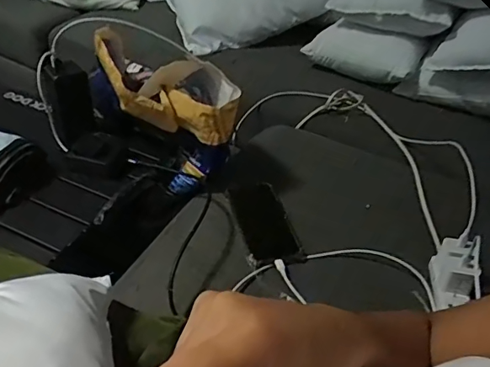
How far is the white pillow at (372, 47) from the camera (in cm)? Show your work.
Opposite edges: (304, 45), (414, 71)
True size ~ 25.7 cm
Size in pixels = sqrt((414 - 304)**2 + (71 - 45)**2) = 113 px
Focal length ~ 480 px
Distance from the camera = focal length * true size / size in pixels = 480 * 25.7 / 113 = 109.2 cm
